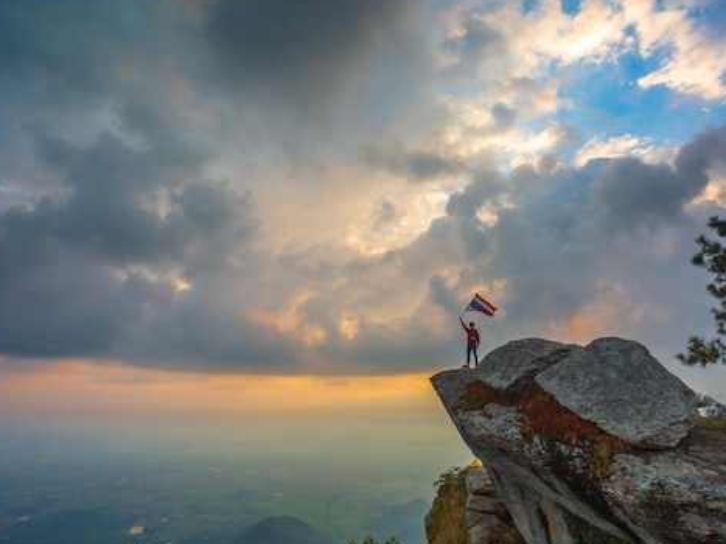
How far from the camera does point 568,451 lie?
15387 millimetres

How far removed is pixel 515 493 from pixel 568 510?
3.90 m

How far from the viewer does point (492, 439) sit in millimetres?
17881

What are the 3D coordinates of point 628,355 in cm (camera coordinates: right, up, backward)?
(1185, -375, -1714)

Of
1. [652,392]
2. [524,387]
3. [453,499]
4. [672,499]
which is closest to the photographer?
[672,499]

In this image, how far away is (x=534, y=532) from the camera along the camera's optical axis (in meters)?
19.9

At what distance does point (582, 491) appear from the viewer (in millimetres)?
15009

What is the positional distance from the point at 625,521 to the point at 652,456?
2519 mm

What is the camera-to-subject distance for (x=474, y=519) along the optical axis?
23.5 m

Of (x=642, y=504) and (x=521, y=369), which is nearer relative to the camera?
(x=642, y=504)

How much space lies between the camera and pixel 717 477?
510 inches

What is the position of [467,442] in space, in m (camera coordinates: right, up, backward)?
(5.76, -9.31, -21.12)

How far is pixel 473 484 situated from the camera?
26.4 meters

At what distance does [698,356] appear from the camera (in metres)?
22.6

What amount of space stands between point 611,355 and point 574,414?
3.44 meters

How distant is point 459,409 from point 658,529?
9180 millimetres

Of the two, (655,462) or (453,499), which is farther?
(453,499)

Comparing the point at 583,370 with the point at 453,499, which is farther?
the point at 453,499

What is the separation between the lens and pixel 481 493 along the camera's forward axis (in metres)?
25.4

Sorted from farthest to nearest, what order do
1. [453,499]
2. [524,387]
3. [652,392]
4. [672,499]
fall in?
[453,499] → [524,387] → [652,392] → [672,499]

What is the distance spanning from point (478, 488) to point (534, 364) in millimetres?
11548

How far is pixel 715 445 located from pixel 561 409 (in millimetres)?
5533

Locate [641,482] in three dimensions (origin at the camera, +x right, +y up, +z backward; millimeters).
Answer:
(9688, -7336, -13281)
